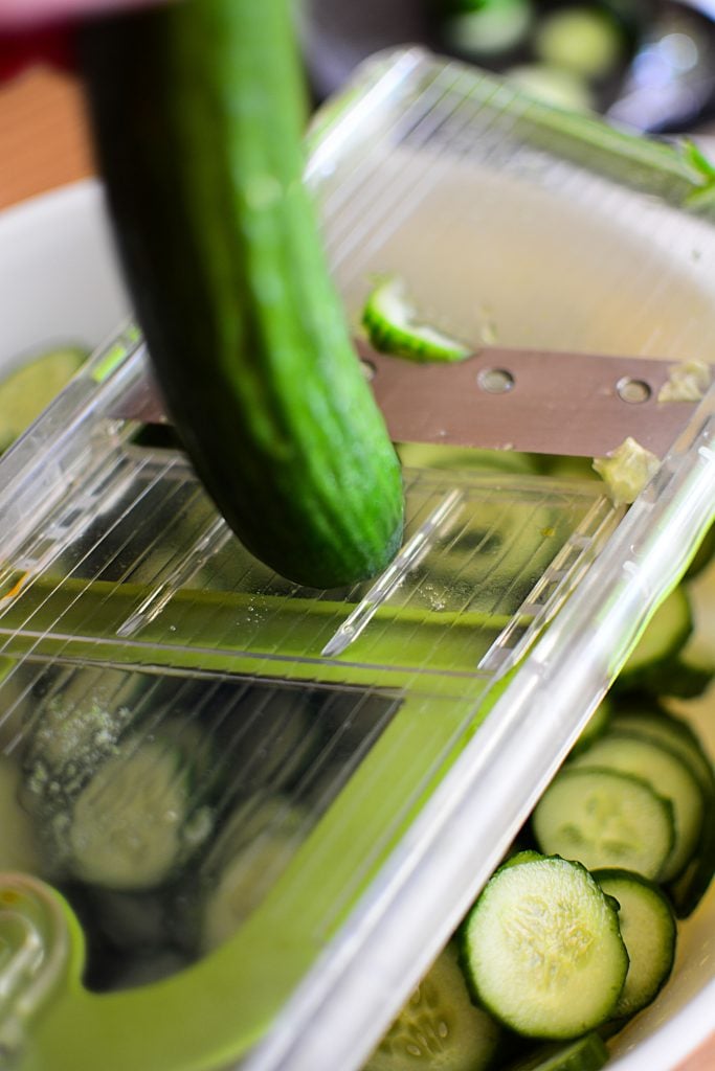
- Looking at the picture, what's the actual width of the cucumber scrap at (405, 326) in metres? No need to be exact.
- 0.01m
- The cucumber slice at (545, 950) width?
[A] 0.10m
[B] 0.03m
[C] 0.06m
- B
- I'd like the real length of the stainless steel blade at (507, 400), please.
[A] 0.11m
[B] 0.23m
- A
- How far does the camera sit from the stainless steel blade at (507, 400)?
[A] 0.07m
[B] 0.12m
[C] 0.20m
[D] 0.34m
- D
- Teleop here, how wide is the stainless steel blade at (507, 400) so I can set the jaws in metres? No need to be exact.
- 0.02m
